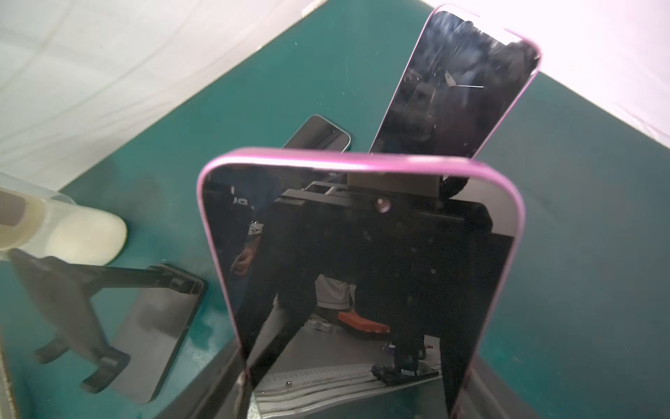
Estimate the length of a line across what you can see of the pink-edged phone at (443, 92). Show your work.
Actual size ≈ 7.1 cm
Endpoints: (402, 74), (502, 119)
Size in the image = sqrt((502 - 402)^2 + (119 - 74)^2) = 110 px
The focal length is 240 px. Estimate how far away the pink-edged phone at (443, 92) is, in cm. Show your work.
Depth = focal length * actual size / size in the image = 240 * 7.1 / 110 = 15.5 cm
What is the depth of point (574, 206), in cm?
26.9
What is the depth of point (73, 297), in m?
0.158
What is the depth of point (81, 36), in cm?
28.5
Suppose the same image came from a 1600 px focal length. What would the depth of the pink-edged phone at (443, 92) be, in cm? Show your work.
Depth = focal length * actual size / size in the image = 1600 * 7.1 / 110 = 103.3 cm
